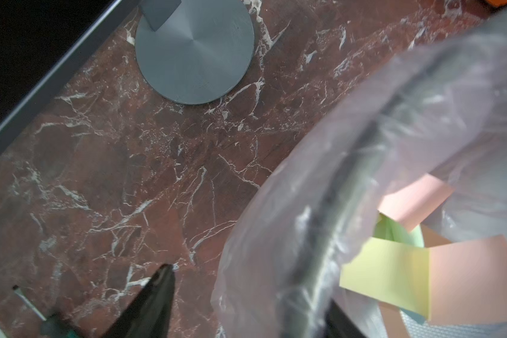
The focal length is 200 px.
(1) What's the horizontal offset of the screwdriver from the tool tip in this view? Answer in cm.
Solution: About 27.5 cm left, I think.
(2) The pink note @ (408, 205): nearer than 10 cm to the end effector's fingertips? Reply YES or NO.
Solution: NO
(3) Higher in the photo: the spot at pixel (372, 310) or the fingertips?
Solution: The fingertips are higher in the photo.
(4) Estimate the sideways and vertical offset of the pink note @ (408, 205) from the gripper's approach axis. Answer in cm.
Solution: The gripper should go 16.9 cm right and 3.7 cm down.
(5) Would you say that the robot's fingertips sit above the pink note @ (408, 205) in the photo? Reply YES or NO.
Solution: NO.
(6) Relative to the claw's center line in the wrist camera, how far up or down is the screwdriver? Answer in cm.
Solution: That's 26.1 cm down, gripper frame.
